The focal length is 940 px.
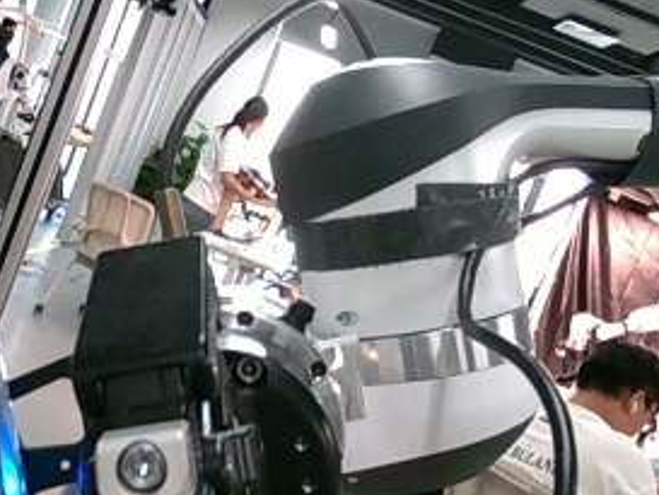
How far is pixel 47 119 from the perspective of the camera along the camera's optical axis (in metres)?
1.255

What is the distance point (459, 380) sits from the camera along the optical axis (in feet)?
1.258

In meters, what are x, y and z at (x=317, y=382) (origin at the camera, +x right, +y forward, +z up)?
(-0.004, 0.283, -0.041)

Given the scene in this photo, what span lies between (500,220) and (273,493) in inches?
6.63

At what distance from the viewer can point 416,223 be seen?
38.1 centimetres

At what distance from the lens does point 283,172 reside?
1.340ft

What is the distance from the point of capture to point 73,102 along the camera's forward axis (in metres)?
1.262

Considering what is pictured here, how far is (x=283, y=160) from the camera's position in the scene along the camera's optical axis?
40.7cm

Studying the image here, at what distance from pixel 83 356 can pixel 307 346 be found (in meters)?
0.150

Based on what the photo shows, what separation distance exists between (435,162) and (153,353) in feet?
0.802

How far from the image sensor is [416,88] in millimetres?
390

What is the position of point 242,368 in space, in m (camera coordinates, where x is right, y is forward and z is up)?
(-0.025, 0.266, -0.035)

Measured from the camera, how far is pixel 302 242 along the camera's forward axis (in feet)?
1.320

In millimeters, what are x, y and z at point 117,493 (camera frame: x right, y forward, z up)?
(-33, 143, -39)

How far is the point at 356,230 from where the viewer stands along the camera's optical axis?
385mm
